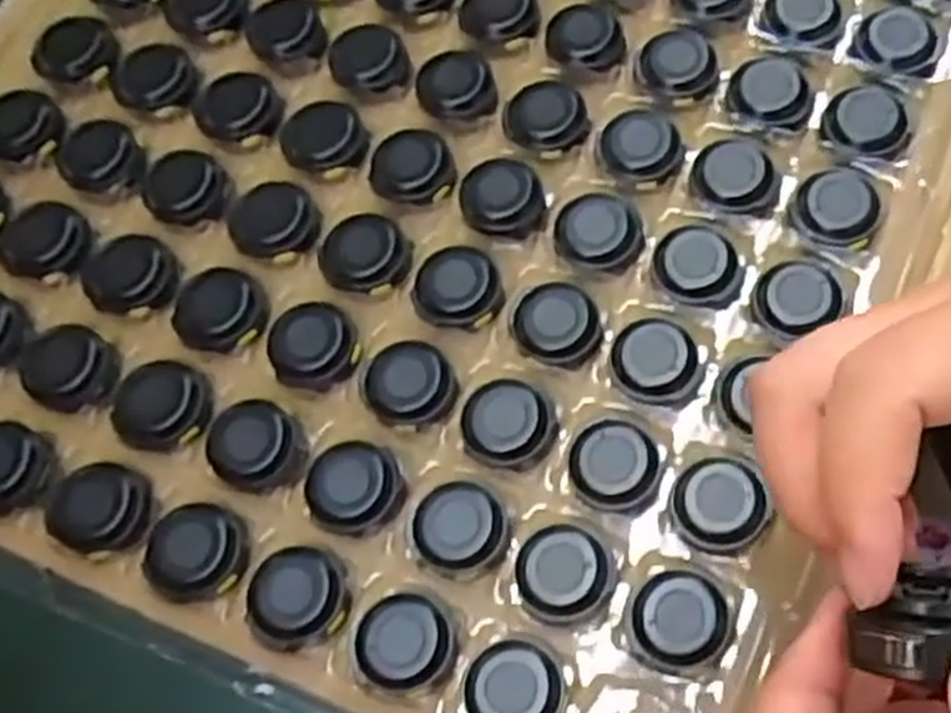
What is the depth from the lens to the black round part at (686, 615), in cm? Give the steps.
Edge pixels: (630, 621), (730, 621)
Actual size across the line of sight ≈ 2.9 cm
Size in the image = 730 - 630 = 100 px
Focal length ≈ 960 px
Depth = focal length · actual size / size in the image = 960 · 2.9 / 100 = 27.8 cm
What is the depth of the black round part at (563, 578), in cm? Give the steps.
Edge pixels: (514, 573), (612, 573)
Actual size across the line of sight ≈ 2.9 cm
Size in the image = 612 - 514 = 98 px
Depth = focal length · actual size / size in the image = 960 · 2.9 / 98 = 28.4 cm
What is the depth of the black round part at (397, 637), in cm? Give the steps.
Edge pixels: (354, 641), (452, 641)
Actual size across the line of sight ≈ 2.9 cm
Size in the image = 452 - 354 = 98 px
Depth = focal length · actual size / size in the image = 960 · 2.9 / 98 = 28.4 cm
